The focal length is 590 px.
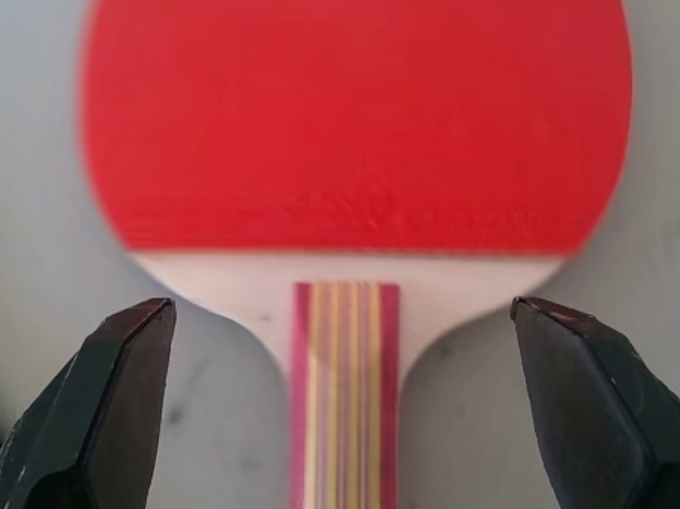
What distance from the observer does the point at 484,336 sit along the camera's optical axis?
150 millimetres

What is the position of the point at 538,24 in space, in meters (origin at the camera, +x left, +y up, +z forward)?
(-0.051, 0.059, 0.158)

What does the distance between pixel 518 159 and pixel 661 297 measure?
0.162 feet

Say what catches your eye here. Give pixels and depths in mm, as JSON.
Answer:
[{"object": "ping-pong paddle", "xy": [352, 92], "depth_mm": 154}]

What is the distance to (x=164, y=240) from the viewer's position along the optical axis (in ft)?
0.482

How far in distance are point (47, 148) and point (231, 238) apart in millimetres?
65

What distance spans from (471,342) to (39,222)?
0.120 meters

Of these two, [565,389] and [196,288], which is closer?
[565,389]

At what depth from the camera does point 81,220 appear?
0.519 ft

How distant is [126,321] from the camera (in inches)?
3.96

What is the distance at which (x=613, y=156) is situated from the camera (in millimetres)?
152

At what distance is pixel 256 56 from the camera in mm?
157

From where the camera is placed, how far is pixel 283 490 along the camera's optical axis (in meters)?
0.140

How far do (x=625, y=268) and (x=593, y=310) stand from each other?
1.4 centimetres

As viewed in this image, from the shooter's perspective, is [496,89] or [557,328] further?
[496,89]

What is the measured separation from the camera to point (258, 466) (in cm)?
14.2

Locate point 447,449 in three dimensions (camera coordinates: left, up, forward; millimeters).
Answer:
(-26, -47, 143)
